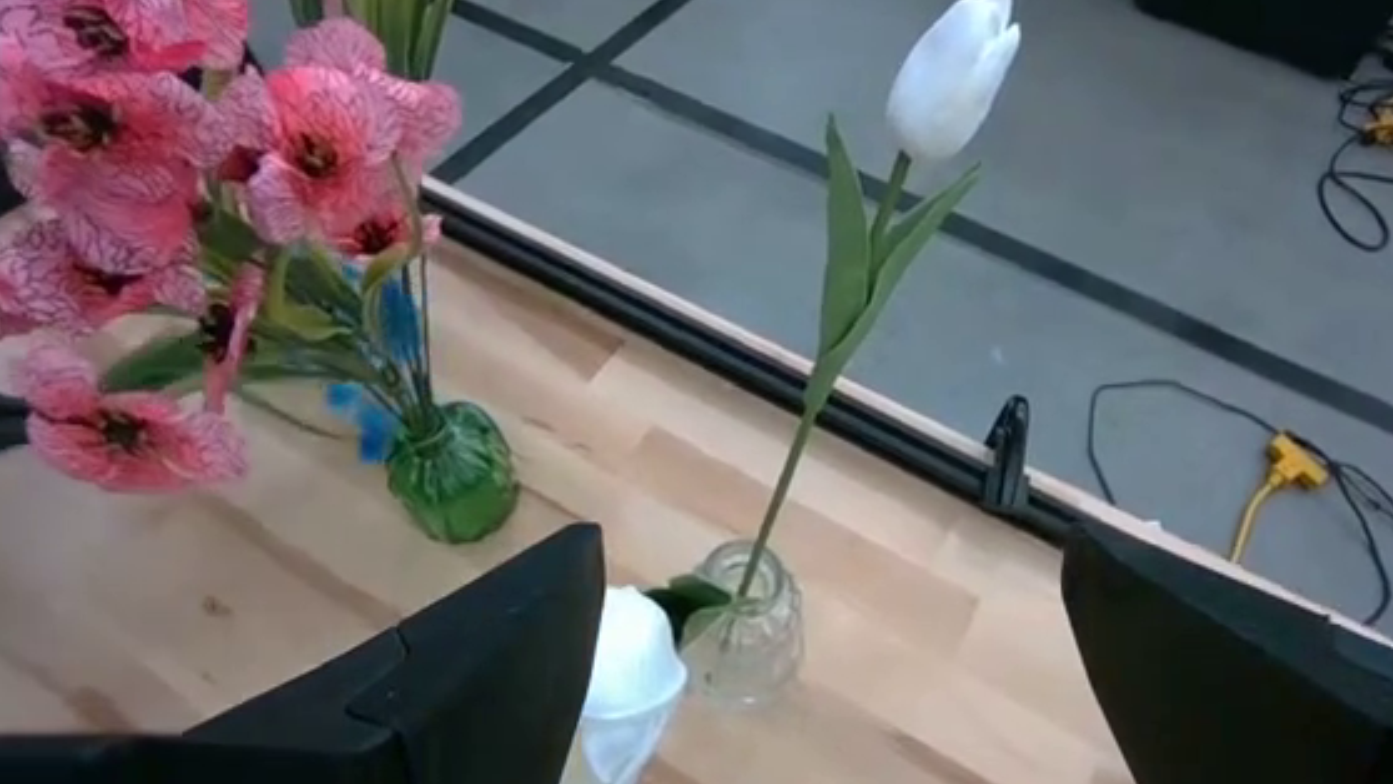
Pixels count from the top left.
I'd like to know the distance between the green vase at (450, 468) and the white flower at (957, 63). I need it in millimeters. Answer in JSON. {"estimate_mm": 337}
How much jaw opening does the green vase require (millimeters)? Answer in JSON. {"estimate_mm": 65}
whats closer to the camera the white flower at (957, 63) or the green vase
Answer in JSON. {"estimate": "white flower"}
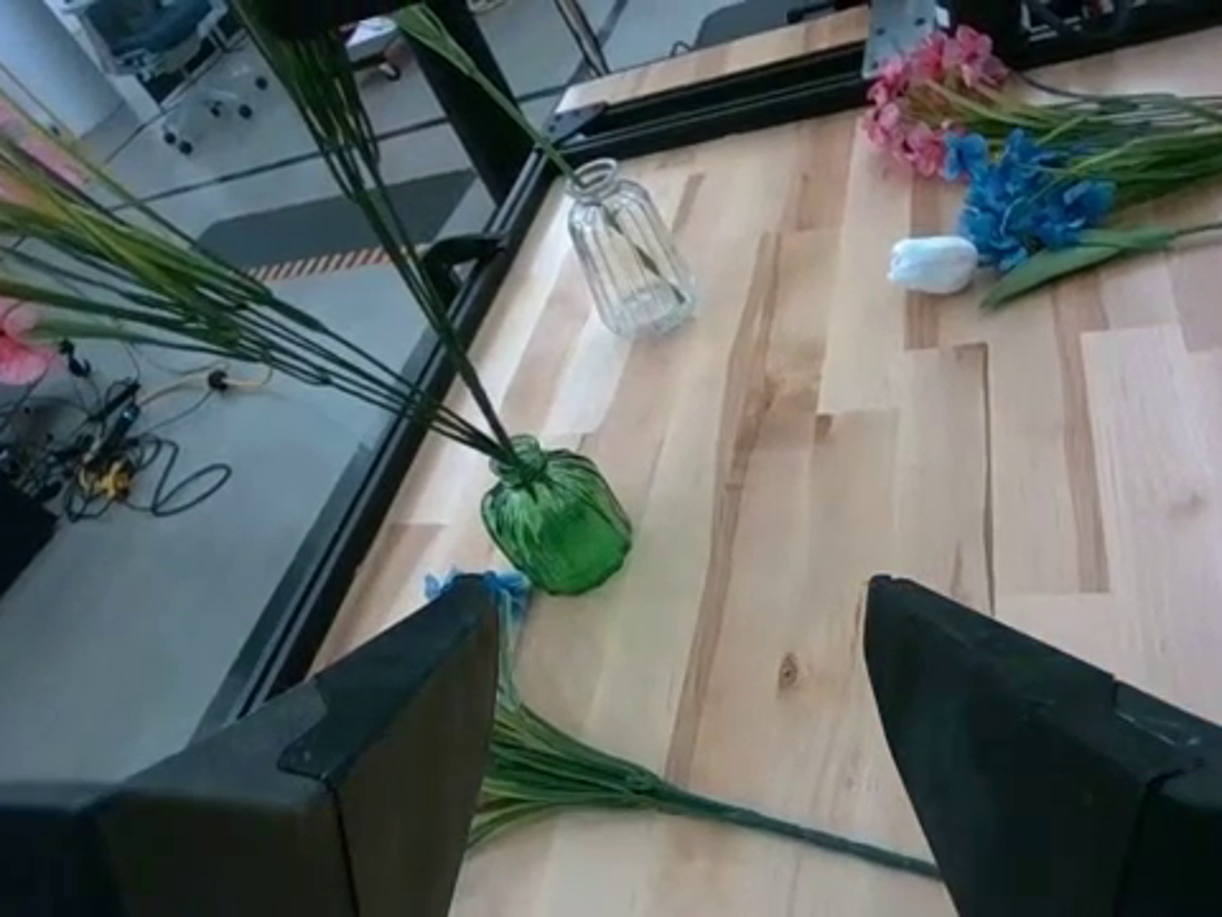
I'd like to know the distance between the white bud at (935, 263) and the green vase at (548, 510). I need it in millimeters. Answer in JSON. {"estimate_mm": 259}
